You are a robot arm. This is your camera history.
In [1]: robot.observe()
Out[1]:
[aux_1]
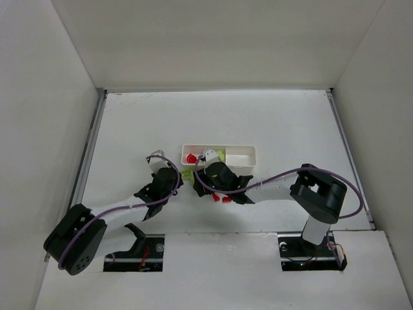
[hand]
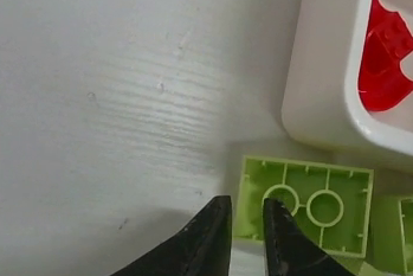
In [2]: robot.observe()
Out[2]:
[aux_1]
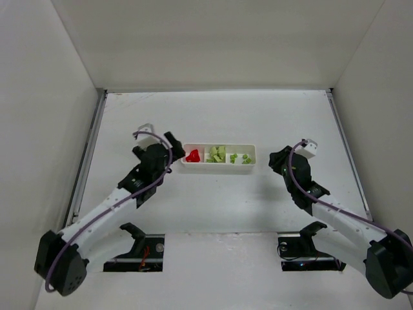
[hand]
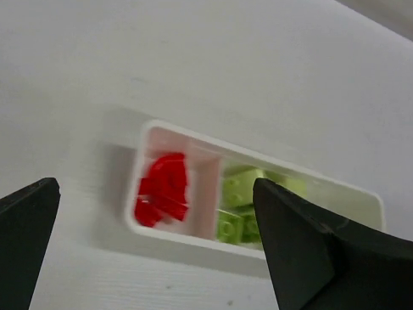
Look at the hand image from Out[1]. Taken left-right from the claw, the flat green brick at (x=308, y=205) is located 19 mm to the right.
